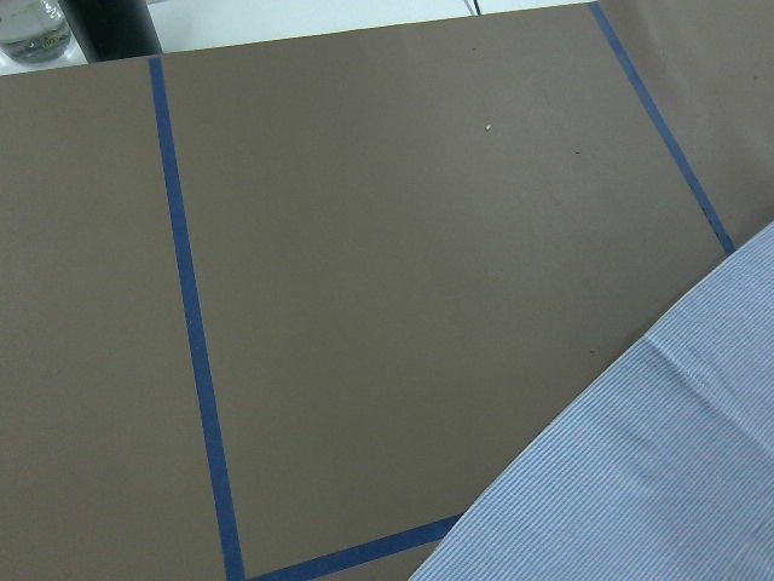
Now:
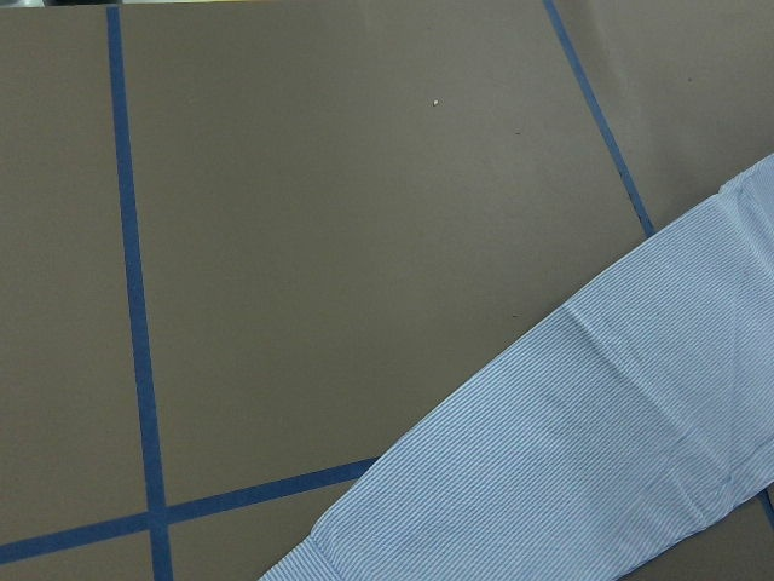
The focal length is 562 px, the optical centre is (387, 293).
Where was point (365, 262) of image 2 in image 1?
[430, 303]
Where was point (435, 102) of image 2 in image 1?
[488, 127]
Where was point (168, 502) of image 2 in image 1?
[248, 574]
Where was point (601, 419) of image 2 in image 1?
[696, 459]
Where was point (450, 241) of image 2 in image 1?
[517, 274]
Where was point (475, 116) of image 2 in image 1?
[532, 138]
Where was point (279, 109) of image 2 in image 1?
[329, 148]
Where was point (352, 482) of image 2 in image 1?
[436, 543]
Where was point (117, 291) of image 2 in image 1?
[181, 352]
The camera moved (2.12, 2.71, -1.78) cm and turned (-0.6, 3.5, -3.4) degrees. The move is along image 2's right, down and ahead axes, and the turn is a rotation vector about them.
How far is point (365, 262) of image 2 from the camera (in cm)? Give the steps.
In image 1: (430, 303)
Lens distortion: small
Without the rotation = (430, 303) rotated by (0.6, -3.5, 3.4) degrees = (395, 299)
Shift in y = 299 − 262 = 37 px
Pixels from centre = 299 − 293 = 6 px
Depth = (focal length × move down − pixels from centre × move ahead) ÷ shift = (562 × 2.71 − 6 × (-1.78)) ÷ 37 = (1523.02 − (-10.68)) ÷ 37 = 1533.7 ÷ 37 = 41.5 cm
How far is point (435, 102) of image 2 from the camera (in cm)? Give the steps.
In image 1: (488, 127)
Lens distortion: small
Without the rotation = (488, 127) rotated by (0.6, -3.5, 3.4) degrees = (463, 127)
Shift in x = 463 − 435 = 28 px
Pixels from centre = 463 − 387 = 76 px
Depth = (focal length × move right − pixels from centre × move ahead) ÷ shift = (562 × 2.12 − 76 × (-1.78)) ÷ 28 = (1191.44 − (-135.28)) ÷ 28 = 1326.72 ÷ 28 = 47.4 cm
